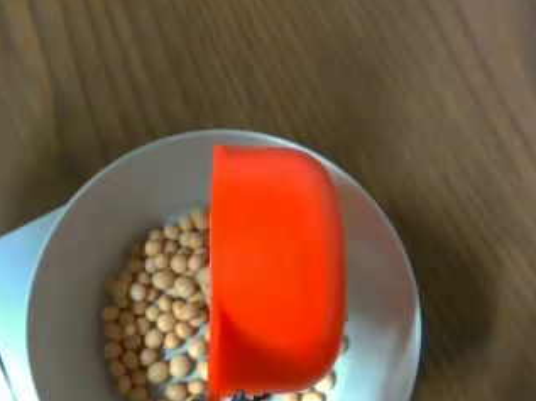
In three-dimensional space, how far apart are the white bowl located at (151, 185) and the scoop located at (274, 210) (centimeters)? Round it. approximately 8 cm
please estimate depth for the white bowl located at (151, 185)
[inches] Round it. approximately 8 in
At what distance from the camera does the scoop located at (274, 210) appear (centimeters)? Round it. approximately 12 cm
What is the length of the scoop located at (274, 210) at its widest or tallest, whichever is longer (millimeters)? approximately 56 mm
